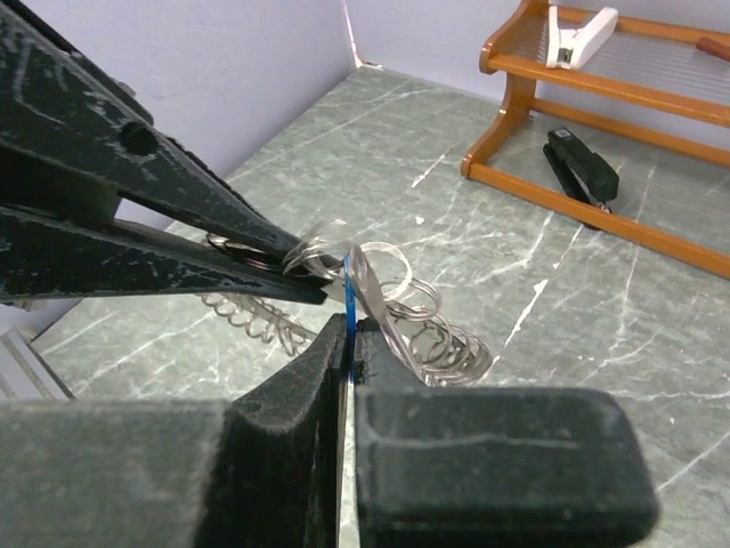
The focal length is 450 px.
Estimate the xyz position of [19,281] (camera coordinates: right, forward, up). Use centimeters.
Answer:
(-7.1, 9.0, -0.2)

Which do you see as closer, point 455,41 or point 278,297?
point 278,297

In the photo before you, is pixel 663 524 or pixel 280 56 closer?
pixel 663 524

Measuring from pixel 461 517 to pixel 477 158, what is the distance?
62.7 centimetres

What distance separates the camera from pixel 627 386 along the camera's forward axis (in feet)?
1.421

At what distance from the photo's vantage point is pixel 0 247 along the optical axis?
85 millimetres

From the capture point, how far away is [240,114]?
73.2 centimetres

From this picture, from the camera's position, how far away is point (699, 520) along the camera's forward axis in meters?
0.363

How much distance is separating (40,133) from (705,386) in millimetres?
525

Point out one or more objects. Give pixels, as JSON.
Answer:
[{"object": "keyring", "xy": [424, 329]}]

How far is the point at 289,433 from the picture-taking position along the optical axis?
44mm

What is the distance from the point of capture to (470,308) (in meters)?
0.511

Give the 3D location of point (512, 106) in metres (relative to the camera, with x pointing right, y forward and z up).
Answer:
(0.197, 0.633, 0.233)

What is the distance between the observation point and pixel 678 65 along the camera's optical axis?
47.4 cm

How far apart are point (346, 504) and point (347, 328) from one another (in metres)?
0.070

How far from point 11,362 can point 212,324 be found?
10.53 inches

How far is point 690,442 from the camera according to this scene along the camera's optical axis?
396 millimetres

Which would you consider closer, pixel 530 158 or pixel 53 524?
pixel 53 524
